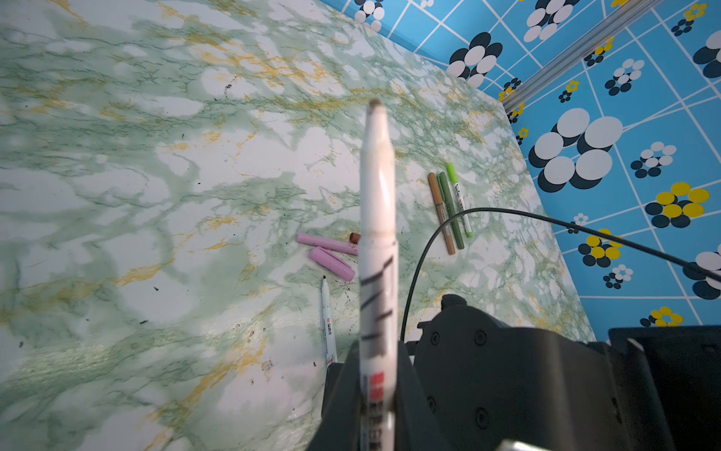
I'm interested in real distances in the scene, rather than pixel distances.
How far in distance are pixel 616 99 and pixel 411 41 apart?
0.55 meters

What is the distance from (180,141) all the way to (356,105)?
25.5 cm

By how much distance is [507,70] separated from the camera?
0.76 meters

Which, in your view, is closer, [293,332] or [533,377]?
[533,377]

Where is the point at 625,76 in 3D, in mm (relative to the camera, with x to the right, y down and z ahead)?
(632, -314, 641)

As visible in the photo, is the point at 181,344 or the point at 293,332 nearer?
the point at 181,344

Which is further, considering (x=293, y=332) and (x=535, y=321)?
(x=535, y=321)

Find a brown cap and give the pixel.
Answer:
(354, 237)

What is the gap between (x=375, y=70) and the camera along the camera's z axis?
493mm

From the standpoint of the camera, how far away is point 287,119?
337 mm

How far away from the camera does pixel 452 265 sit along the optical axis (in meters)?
0.42

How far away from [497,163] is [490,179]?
7.4cm

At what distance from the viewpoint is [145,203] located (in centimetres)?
22.2

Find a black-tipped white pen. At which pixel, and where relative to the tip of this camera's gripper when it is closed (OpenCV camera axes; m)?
(328,320), offset (-0.050, 0.059, 0.172)

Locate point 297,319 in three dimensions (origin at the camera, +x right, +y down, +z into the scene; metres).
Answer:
(-0.081, 0.106, 0.257)

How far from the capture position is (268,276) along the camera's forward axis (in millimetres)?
257

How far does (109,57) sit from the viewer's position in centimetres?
24.6

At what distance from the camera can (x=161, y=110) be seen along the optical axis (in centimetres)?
25.6

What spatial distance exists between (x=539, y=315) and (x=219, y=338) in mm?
552
